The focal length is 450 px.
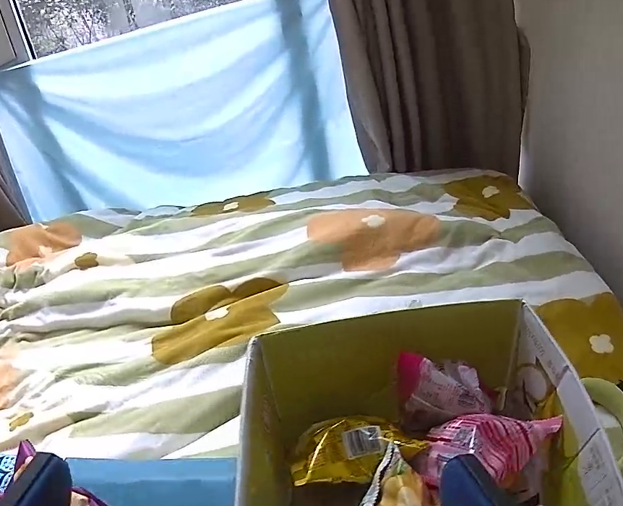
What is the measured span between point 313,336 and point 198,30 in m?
1.23

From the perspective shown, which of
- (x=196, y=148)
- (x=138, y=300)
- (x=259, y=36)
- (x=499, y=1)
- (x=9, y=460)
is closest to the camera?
(x=9, y=460)

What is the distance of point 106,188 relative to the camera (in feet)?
4.78

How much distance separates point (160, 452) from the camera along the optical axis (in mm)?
594

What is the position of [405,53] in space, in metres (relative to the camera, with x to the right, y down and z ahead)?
(0.276, -0.575, 1.161)

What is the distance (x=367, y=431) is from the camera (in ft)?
1.10

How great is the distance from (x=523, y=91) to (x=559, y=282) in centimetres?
69.4

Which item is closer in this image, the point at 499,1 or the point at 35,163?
the point at 499,1

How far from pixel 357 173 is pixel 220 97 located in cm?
53.2

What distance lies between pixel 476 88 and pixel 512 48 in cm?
18.1

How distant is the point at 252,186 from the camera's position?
59.64 inches

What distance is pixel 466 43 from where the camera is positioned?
1162 millimetres

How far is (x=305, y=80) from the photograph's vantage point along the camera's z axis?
1.37 metres

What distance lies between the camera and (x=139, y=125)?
1.37 m

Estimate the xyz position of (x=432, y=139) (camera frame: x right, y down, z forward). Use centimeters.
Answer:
(38.7, -36.7, 135.2)

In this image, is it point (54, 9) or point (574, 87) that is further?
point (54, 9)

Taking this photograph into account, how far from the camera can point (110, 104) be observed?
52.07 inches

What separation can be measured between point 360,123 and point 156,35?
69.8 centimetres

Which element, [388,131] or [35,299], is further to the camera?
[388,131]

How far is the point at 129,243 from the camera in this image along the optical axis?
3.593 ft

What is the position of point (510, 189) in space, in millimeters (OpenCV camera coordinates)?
(543, -191, 1123)

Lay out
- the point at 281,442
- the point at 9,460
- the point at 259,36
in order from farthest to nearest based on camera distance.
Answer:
the point at 259,36
the point at 9,460
the point at 281,442

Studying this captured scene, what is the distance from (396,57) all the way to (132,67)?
811 millimetres
